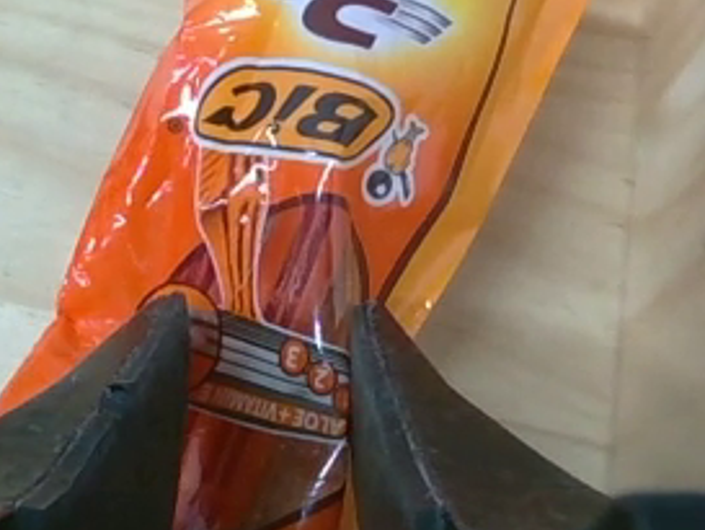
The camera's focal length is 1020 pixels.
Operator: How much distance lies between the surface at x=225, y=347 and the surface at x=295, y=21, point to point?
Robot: approx. 5.3 centimetres
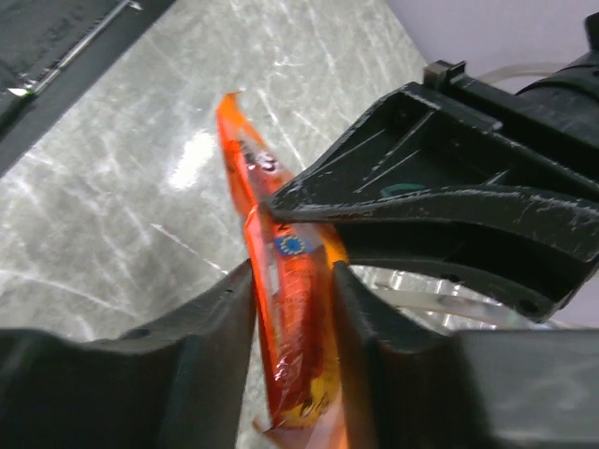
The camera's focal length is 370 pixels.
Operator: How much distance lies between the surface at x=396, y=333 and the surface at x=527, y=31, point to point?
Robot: approx. 67.1 centimetres
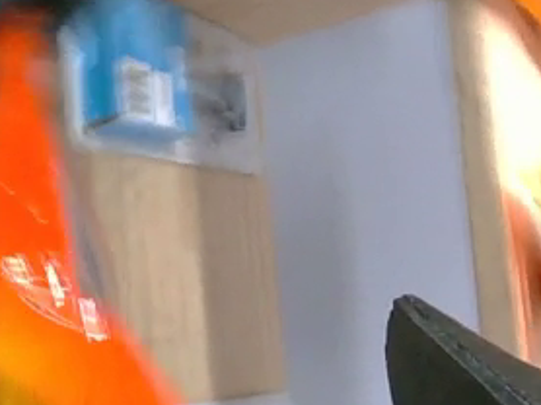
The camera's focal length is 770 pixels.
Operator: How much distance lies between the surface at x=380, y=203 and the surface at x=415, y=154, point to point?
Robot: approx. 5.4 centimetres
